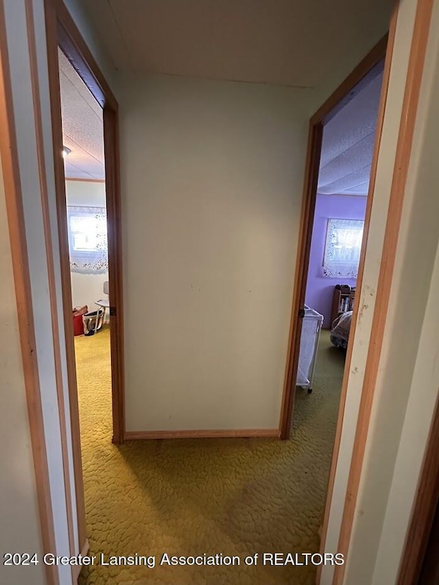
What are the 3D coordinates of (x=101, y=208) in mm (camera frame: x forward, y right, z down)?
(4004, -1817, -1303)

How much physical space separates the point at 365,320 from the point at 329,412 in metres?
1.78

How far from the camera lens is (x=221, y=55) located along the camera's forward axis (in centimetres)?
132

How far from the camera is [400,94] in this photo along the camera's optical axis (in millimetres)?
744

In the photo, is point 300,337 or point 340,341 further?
point 340,341

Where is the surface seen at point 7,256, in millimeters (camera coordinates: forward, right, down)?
(711, -580, -100)

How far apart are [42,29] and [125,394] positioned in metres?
1.85

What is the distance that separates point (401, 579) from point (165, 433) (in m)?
1.47

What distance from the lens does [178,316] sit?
1.78 metres

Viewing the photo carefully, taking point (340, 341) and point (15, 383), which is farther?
point (340, 341)

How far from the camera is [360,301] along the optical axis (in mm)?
895

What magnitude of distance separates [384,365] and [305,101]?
1.61m

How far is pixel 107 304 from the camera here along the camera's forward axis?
3916mm

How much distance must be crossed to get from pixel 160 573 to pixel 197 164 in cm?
210

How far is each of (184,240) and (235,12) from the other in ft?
3.49

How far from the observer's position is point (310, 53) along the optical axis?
1.28 m

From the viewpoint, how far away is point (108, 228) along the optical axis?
62.7 inches

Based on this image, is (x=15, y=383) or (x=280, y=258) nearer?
(x=15, y=383)

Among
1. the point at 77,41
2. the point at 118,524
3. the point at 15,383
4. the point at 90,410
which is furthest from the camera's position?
the point at 90,410

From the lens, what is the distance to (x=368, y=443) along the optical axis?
84cm

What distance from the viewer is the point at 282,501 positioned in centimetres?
150

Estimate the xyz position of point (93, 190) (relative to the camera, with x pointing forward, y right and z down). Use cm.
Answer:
(399, -194, -156)

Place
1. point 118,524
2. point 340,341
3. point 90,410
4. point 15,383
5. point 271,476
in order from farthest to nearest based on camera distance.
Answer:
point 340,341
point 90,410
point 271,476
point 118,524
point 15,383
